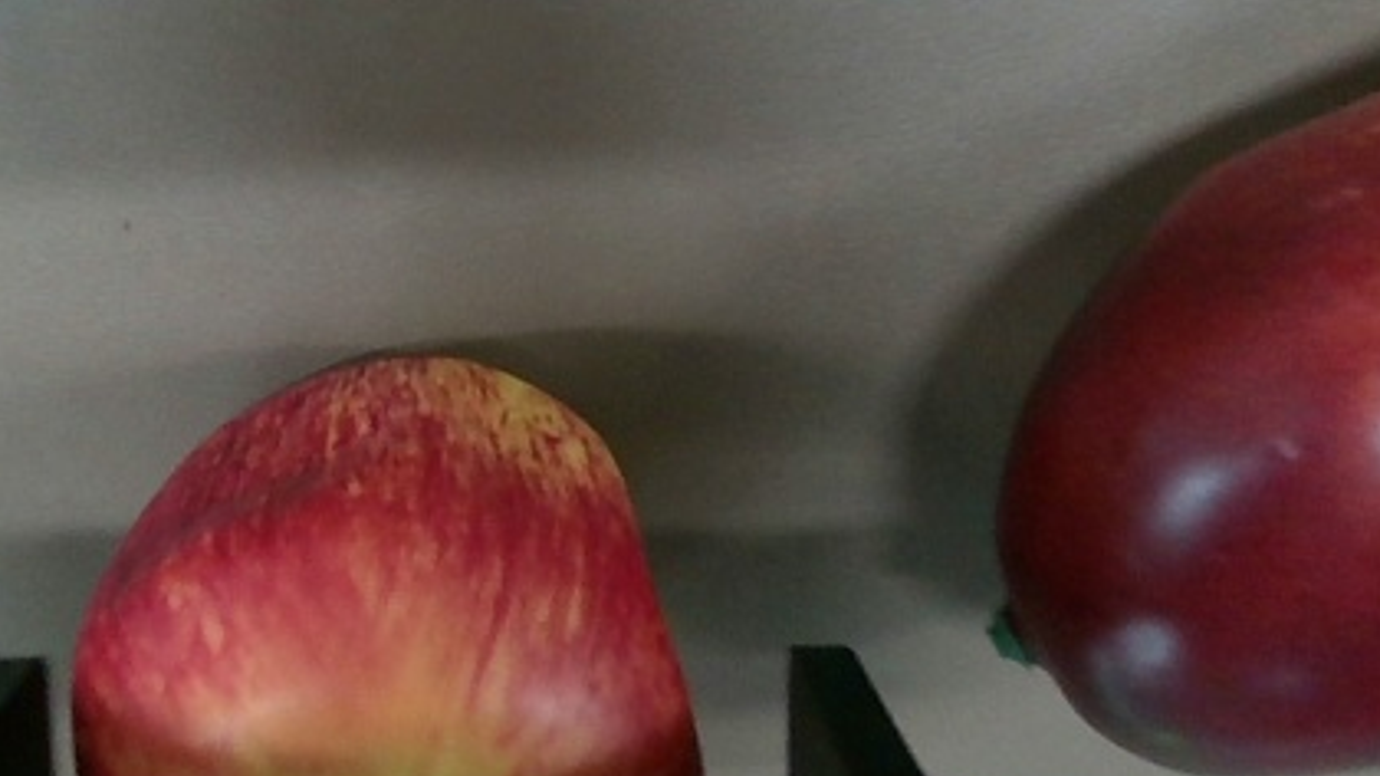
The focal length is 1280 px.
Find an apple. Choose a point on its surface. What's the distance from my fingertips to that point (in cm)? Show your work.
Where the fingertips would meet: pixel (426, 683), depth ≈ 16.4 cm
Apple: pixel (382, 711), depth ≈ 11.9 cm
Forward = object depth − fingertip depth = 11.9 − 16.4 = -4.5 cm
Right of the fingertips ≈ -0.1 cm
Down from the fingertips ≈ -1.5 cm
Distance = √(forward² + right² + down²) = √((-4.5)² + (-0.1)² + (-1.5)²) = 4.7 cm
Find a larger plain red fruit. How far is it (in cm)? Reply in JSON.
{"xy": [1273, 501], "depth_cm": 12.6}
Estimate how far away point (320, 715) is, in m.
0.119
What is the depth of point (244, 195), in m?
0.163
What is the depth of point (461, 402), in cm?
15.4
